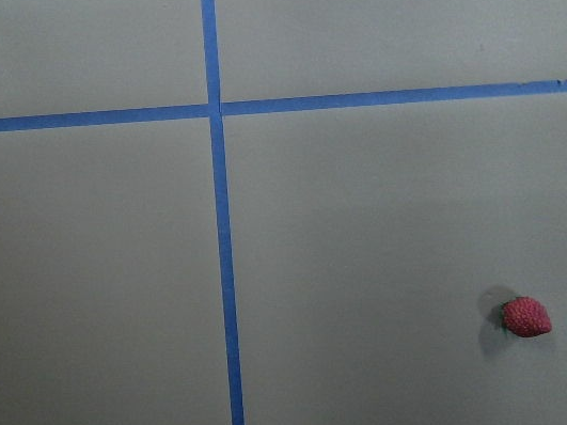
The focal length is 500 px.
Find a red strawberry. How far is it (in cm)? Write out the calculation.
Location: (525, 316)
Edges: (526, 297), (526, 336)
Span in the image = 336 - 297 = 39 px
Physical span ≈ 2.9 cm
Depth = focal length * physical span / span in the image = 500 * 2.9 / 39 = 37.2 cm
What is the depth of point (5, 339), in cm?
39.3
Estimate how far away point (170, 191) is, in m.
0.384
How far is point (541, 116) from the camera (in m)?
0.382
